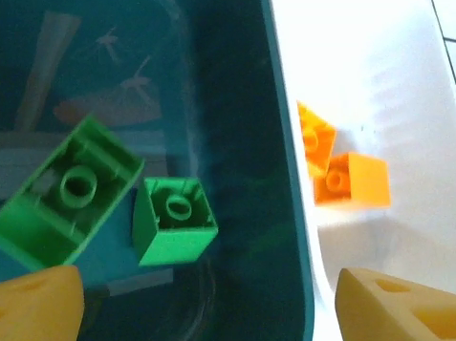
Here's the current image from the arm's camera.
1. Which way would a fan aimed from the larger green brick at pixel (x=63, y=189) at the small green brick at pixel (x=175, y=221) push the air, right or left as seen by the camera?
right
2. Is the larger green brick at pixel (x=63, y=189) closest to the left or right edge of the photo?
left
